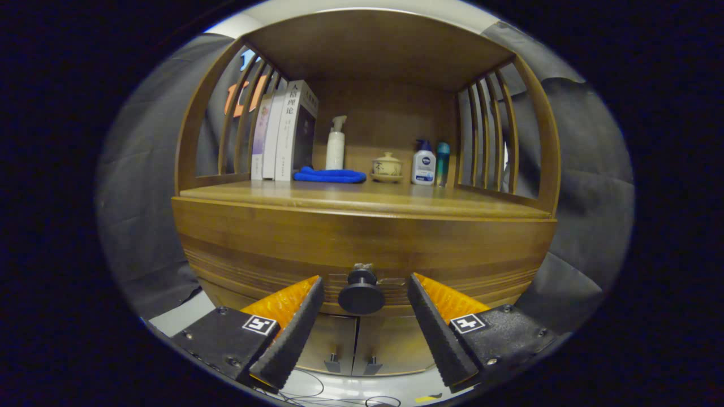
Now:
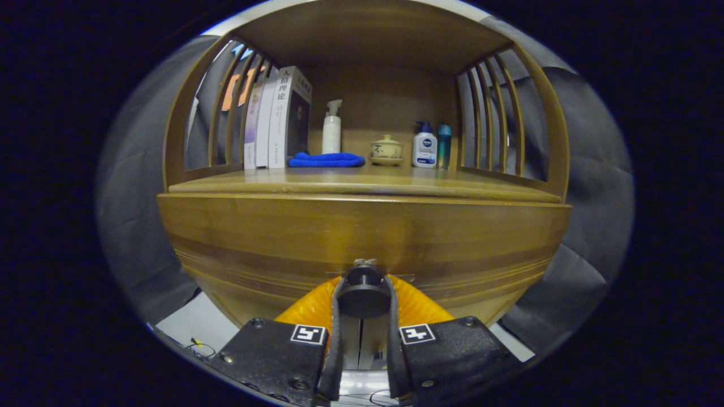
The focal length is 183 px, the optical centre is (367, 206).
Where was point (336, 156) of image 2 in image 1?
[339, 172]
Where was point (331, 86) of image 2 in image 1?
[336, 102]
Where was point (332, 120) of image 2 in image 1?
[337, 136]
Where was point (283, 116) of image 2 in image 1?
[290, 131]
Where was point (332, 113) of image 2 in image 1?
[337, 129]
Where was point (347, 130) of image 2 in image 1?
[350, 146]
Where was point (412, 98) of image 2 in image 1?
[414, 116]
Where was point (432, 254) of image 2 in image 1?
[422, 265]
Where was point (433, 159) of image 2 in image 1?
[431, 177]
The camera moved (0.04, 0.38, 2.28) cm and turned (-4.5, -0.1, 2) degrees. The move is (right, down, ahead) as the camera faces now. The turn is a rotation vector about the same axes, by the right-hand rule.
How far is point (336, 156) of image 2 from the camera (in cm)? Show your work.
Match in image 1: (339, 172)
Lens distortion: too large to triangulate
Depth by eye ≈ 36.1 cm
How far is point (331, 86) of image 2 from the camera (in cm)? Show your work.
Match in image 1: (336, 102)
Lens distortion: too large to triangulate
Depth by eye ≈ 43.1 cm
